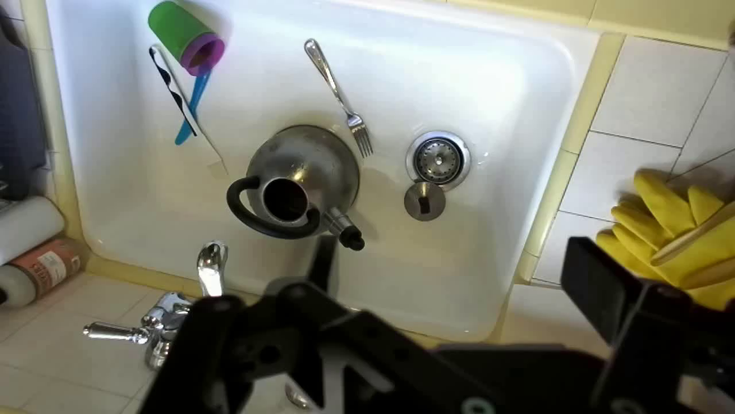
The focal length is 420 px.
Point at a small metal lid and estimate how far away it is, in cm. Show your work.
Location: (425, 202)
Endpoints: (404, 201), (445, 201)
Span in pixels = 445 − 404 = 41 px
Actual span ≈ 7.3 cm
Depth = focal length × actual span ÷ span in pixels = 420 × 7.3 ÷ 41 = 74.8 cm
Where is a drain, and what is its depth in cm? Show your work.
Location: (437, 157)
Endpoints: (408, 149), (469, 168)
Span in pixels = √((469 − 408)² + (168 − 149)²) = 64 px
Actual span ≈ 11.0 cm
Depth = focal length × actual span ÷ span in pixels = 420 × 11.0 ÷ 64 = 72.2 cm
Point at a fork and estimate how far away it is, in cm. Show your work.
Location: (358, 128)
Endpoints: (309, 39), (371, 154)
Span in pixels = √((371 − 309)² + (154 − 39)²) = 131 px
Actual span ≈ 21.5 cm
Depth = focal length × actual span ÷ span in pixels = 420 × 21.5 ÷ 131 = 68.9 cm
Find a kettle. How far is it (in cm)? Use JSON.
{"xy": [300, 183], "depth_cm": 66.3}
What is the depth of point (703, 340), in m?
0.111
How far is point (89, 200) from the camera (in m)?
0.710
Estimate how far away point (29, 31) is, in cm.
58.0
